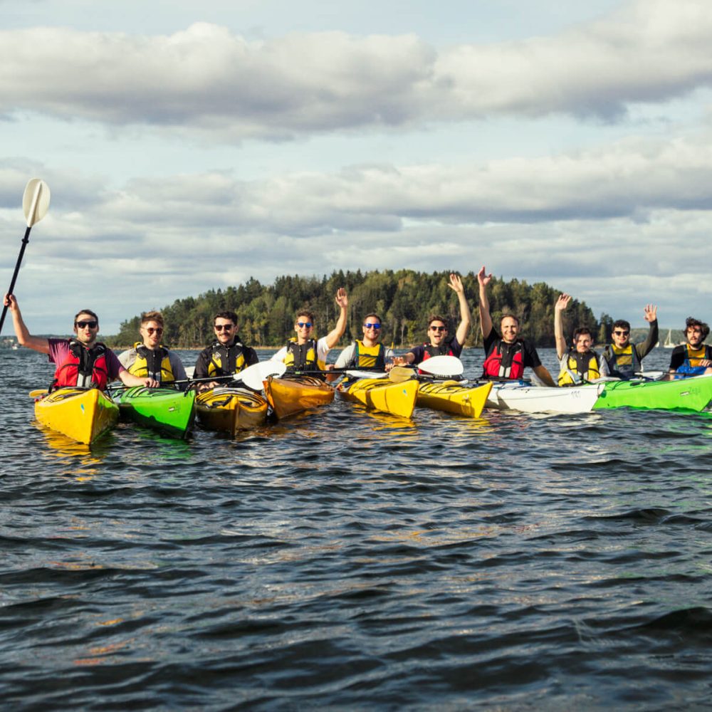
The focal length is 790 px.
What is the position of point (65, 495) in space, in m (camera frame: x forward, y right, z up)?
(7.39, -2.71, -1.30)

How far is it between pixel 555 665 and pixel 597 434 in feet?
26.3

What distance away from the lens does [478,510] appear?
6.82 meters

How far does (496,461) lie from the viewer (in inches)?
366

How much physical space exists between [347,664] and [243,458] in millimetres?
5888

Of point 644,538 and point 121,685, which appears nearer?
point 121,685

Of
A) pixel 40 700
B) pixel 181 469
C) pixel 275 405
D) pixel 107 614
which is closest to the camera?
pixel 40 700

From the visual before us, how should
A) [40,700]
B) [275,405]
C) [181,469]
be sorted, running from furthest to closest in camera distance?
1. [275,405]
2. [181,469]
3. [40,700]

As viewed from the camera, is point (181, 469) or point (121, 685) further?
point (181, 469)

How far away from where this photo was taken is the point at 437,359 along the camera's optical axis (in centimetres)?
1431

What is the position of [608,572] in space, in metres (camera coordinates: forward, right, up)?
(5.07, 1.61, -1.38)

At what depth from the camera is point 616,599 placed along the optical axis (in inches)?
181

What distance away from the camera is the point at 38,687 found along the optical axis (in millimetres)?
3613

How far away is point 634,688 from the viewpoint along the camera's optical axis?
140 inches

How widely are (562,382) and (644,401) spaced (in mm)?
1509

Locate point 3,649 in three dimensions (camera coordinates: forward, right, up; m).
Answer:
(3.98, -1.77, -1.47)

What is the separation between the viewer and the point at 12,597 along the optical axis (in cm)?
469

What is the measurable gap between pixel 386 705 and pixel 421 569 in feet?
5.81

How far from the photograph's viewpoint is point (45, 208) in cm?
1220

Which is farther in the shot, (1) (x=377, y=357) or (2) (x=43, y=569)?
(1) (x=377, y=357)

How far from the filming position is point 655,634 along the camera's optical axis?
13.5ft

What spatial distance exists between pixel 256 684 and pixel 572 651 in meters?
1.55

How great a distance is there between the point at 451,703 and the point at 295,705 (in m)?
0.68
